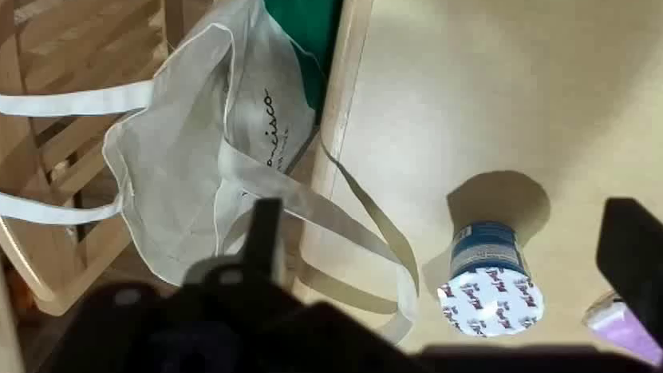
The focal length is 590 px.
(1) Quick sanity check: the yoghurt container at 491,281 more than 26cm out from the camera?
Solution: yes
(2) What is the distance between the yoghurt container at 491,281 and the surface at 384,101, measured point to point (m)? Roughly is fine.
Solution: roughly 0.20m
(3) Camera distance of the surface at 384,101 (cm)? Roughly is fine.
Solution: roughly 54cm
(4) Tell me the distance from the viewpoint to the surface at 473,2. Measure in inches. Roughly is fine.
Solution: roughly 19in
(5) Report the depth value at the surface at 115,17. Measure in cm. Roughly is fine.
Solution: roughly 64cm
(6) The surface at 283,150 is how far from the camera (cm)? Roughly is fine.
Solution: roughly 66cm
